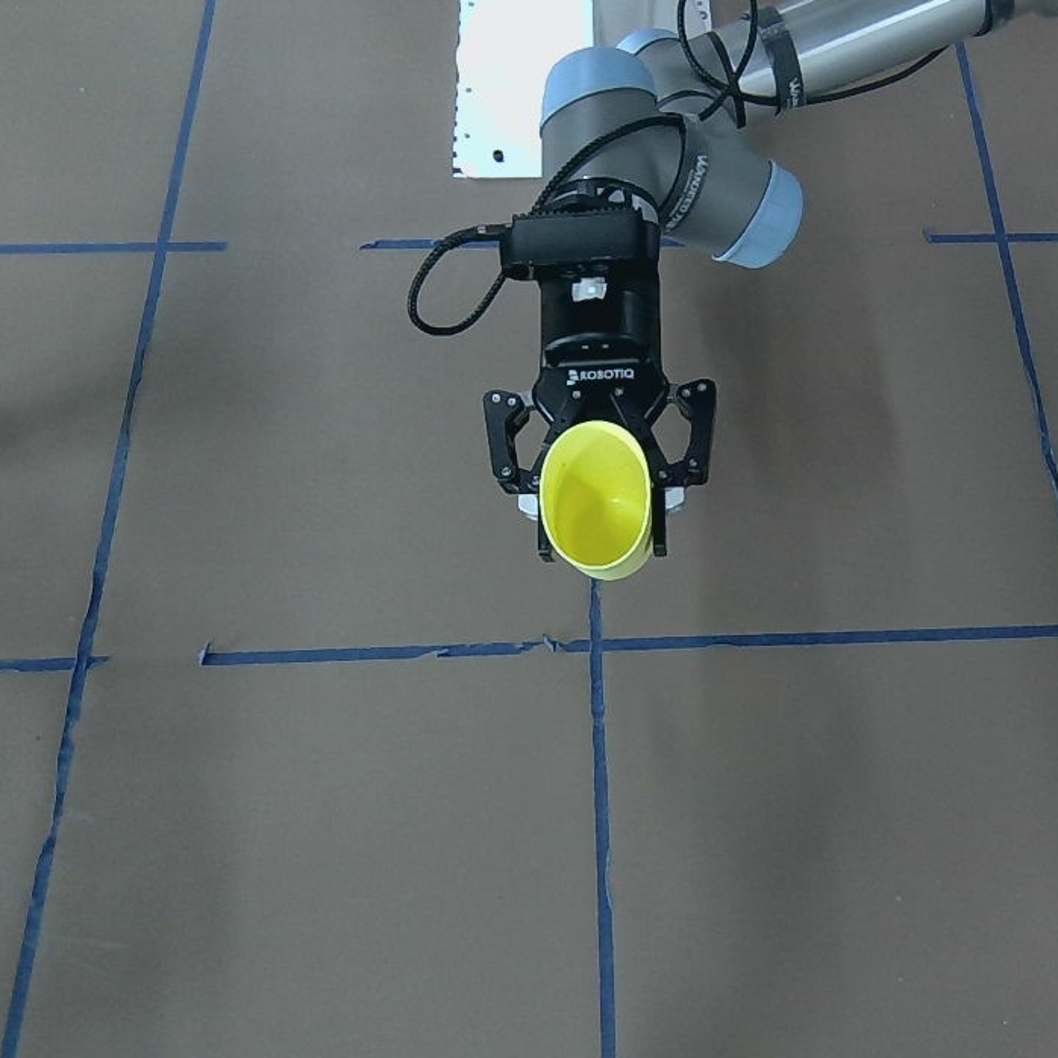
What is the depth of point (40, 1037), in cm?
70.5
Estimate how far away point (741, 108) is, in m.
0.797
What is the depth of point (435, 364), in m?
0.933
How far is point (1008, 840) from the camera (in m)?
0.784
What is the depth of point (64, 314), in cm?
93.6
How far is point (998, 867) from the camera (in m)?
0.778
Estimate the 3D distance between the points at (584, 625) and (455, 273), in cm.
36.4
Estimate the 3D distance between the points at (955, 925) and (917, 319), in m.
0.528
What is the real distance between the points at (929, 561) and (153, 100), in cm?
87.3
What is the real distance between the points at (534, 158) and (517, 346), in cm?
21.0
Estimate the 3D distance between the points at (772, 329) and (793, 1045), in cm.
59.1
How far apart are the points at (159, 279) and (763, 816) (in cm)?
71.6
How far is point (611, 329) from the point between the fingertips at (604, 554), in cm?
13.2
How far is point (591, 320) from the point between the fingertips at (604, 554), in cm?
13.7
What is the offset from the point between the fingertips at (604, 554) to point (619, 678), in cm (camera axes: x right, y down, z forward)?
-0.1, 10.4, 20.9
